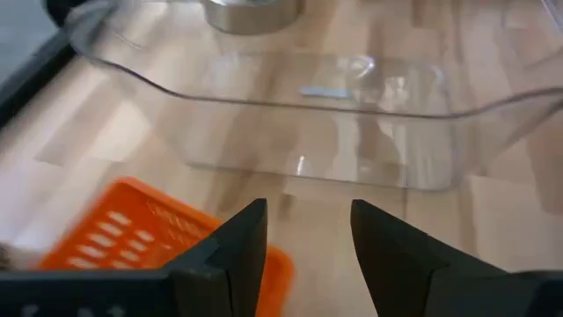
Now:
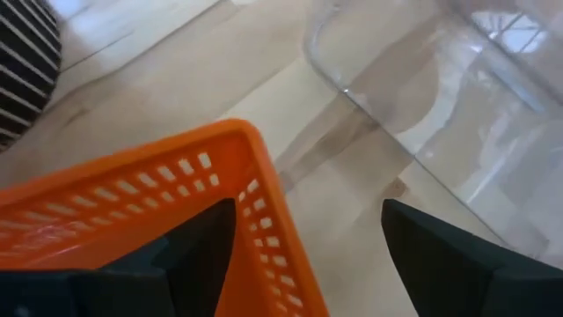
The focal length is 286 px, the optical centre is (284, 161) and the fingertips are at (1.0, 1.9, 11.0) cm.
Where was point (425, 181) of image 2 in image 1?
[307, 185]
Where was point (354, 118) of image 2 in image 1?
[233, 177]
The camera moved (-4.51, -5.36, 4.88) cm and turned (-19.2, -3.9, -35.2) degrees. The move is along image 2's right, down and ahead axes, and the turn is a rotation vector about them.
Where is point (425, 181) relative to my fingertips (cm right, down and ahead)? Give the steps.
Match in image 1: (307, 185)
Lens distortion: small
Corrected for the turn = (307, 185) rotated by (19.2, 3.9, 35.2) degrees = (337, 109)
Shift in x = 337 − 425 = -88 px
Pixels from centre = 337 − 284 = 53 px
Depth = (focal length × move right − pixels from centre × move ahead) ÷ shift = (286 × (-4.51) − 53 × 4.88) ÷ (-88) = (-1289.86 − 258.64) ÷ (-88) = -1548.5 ÷ (-88) = 17.6 cm
Right of the camera = (x − centre x) × depth ÷ focal length = (425 − 284) × 17.6 ÷ 286 = 8.7 cm
Down from the camera = (y − centre y) × depth ÷ focal length = (181 − 161) × 17.6 ÷ 286 = 1.2 cm
From the fingertips = (right, down, depth) − fingertips = (8.7, 1.2, 17.6) − (1.0, 1.9, 11.0) = (7.7, -0.7, 6.6) cm
Between the fingers? no
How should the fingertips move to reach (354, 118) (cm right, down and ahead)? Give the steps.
Match in image 1: (233, 177)
Lens distortion: small
Corrected for the turn = (233, 177) rotated by (19.2, 3.9, 35.2) degrees = (279, 57)
Shift in x = 279 − 354 = -75 px
Pixels from centre = 279 − 284 = -5 px
Depth = (focal length × move right − pixels from centre × move ahead) ÷ shift = (286 × (-4.51) − (-5) × 4.88) ÷ (-75) = (-1289.86 − (-24.4)) ÷ (-75) = -1265.46 ÷ (-75) = 16.9 cm
Right of the camera = (x − centre x) × depth ÷ focal length = (354 − 284) × 16.9 ÷ 286 = 4.1 cm
Down from the camera = (y − centre y) × depth ÷ focal length = (118 − 161) × 16.9 ÷ 286 = -2.5 cm
From the fingertips = (right, down, depth) − fingertips = (4.1, -2.5, 16.9) − (1.0, 1.9, 11.0) = (3.1, -4.4, 5.9) cm
Between the fingers? no
